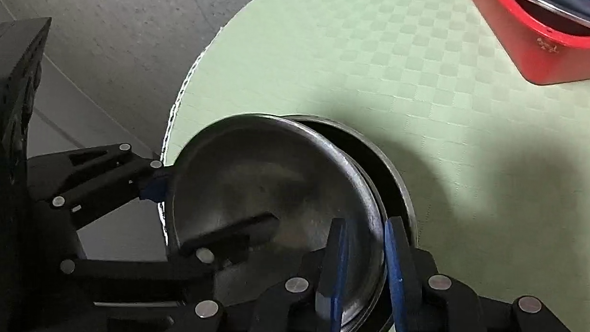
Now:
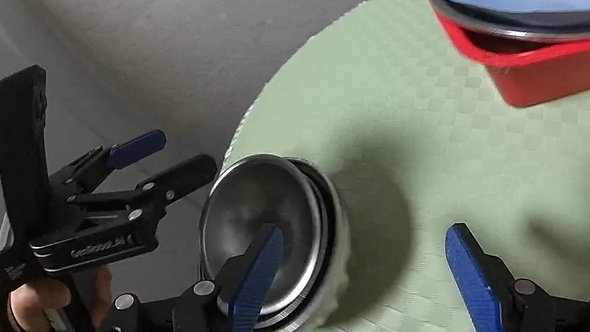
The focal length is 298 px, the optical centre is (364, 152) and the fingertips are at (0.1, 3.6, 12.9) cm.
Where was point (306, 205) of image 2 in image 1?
[350, 183]
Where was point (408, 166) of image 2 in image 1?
[427, 134]
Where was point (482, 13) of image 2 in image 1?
out of view
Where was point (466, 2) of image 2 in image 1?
out of view
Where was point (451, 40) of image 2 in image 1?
[494, 5]
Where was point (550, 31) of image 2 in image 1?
out of view
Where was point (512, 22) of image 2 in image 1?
[567, 3]
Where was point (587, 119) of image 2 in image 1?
out of view
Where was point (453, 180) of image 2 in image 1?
[481, 153]
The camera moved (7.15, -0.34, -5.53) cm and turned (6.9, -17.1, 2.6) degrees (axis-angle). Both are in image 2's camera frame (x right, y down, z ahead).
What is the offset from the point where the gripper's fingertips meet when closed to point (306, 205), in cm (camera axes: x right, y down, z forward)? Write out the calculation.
Match in image 1: (350, 183)
Lens distortion: small
With the camera's turn undone = (350, 183) rotated by (-6.9, 17.1, -2.6) degrees = (444, 220)
Disparity in x = 444 - 306 = 138 px
Pixels from centre = 444 - 364 = 80 px
Depth = (focal length * move right - pixels from centre * move ahead) / disparity = (298 * 7.15 - 80 * (-5.53)) / 138 = (2130.7 - (-442.4)) / 138 = 2573.1 / 138 = 18.6 cm
Right of the camera = (x - centre x) * depth / focal length = (306 - 364) * 18.6 / 298 = -3.6 cm
Down from the camera = (y - centre y) * depth / focal length = (205 - 152) * 18.6 / 298 = 3.3 cm
Offset = (right, down, depth) - fingertips = (-3.6, 3.3, 18.6) - (0.1, 3.6, 12.9) = (-3.7, -0.3, 5.7) cm
Between the fingers? no
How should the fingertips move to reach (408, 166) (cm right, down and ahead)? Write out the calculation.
Match in image 1: (427, 134)
Lens distortion: small
With the camera's turn undone = (427, 134) rotated by (-6.9, 17.1, -2.6) degrees = (529, 165)
Disparity in x = 529 - 408 = 121 px
Pixels from centre = 529 - 364 = 165 px
Depth = (focal length * move right - pixels from centre * move ahead) / disparity = (298 * 7.15 - 165 * (-5.53)) / 121 = (2130.7 - (-912.45)) / 121 = 3043.15 / 121 = 25.2 cm
Right of the camera = (x - centre x) * depth / focal length = (408 - 364) * 25.2 / 298 = 3.7 cm
Down from the camera = (y - centre y) * depth / focal length = (166 - 152) * 25.2 / 298 = 1.2 cm
Offset = (right, down, depth) - fingertips = (3.7, 1.2, 25.2) - (0.1, 3.6, 12.9) = (3.6, -2.4, 12.3) cm
Between the fingers? no
